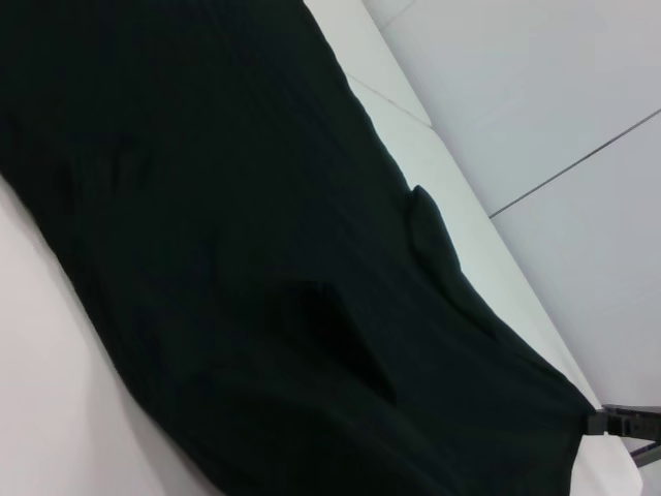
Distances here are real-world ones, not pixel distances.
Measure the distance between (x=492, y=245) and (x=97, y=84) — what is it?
64.9 centimetres

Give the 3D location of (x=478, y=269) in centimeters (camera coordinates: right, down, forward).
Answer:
(18.2, 2.1, 73.9)

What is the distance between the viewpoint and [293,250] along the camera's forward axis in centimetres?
38.1

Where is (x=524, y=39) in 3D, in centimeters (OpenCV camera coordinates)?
(29.4, -31.1, 93.3)

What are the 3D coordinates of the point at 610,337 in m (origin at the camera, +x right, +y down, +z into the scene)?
(0.396, 0.119, 0.875)

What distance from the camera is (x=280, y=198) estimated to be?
401 mm

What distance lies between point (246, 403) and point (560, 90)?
0.798 metres

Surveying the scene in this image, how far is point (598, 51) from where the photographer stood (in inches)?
34.79

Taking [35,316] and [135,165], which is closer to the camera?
[35,316]

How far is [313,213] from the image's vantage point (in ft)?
1.399

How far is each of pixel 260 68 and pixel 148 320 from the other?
281 millimetres

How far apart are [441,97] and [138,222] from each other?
2.592 feet

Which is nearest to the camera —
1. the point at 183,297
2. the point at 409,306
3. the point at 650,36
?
the point at 183,297

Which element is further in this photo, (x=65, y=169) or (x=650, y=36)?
(x=650, y=36)

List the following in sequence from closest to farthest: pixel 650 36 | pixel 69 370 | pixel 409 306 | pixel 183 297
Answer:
pixel 69 370 < pixel 183 297 < pixel 409 306 < pixel 650 36

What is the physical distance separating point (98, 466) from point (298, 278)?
180 millimetres

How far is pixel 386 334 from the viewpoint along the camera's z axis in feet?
1.370

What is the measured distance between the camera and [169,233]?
0.300m

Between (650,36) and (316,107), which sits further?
(650,36)

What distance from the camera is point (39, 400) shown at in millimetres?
203

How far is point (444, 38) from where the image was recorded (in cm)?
99.1

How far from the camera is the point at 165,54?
38.5 centimetres

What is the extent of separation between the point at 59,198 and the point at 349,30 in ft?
2.248
